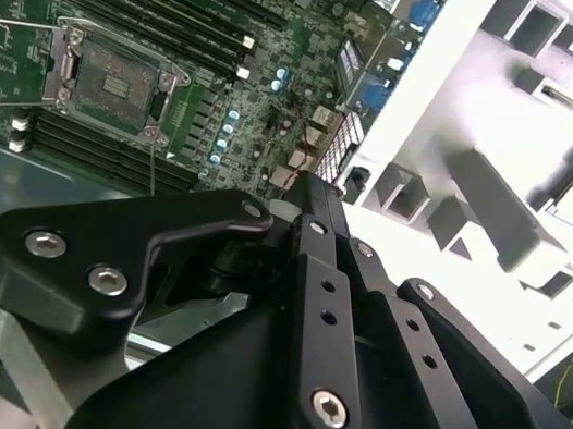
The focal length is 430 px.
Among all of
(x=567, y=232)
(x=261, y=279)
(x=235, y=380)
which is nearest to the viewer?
(x=235, y=380)

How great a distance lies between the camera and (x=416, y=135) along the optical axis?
362 millimetres

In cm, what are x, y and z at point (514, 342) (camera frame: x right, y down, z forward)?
(26.1, 14.6, 48.9)

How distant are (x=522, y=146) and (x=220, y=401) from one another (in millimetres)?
373

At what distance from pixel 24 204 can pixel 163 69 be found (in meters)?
0.15

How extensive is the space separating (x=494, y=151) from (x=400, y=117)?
220 millimetres

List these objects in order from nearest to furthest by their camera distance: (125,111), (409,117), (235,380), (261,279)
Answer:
(235,380) → (261,279) → (409,117) → (125,111)

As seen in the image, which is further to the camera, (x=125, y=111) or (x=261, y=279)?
(x=125, y=111)

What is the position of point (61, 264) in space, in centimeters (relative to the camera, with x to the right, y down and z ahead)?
(-3.6, 0.8, 6.9)

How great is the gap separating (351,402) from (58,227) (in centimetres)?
5.8

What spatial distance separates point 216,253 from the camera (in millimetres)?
105

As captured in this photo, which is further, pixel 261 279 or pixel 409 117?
pixel 409 117

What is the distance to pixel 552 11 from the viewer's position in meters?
0.28

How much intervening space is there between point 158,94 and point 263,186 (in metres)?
0.11

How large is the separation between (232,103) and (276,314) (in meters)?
0.28

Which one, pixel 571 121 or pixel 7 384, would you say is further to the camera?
pixel 571 121

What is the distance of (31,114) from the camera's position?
34.1 cm

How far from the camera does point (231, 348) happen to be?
7.5 centimetres

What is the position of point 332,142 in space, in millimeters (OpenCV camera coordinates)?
(34, -53, 315)

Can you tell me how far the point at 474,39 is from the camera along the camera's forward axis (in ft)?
1.05

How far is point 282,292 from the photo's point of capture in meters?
0.10

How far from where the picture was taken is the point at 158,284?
94 millimetres

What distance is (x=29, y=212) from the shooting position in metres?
0.07
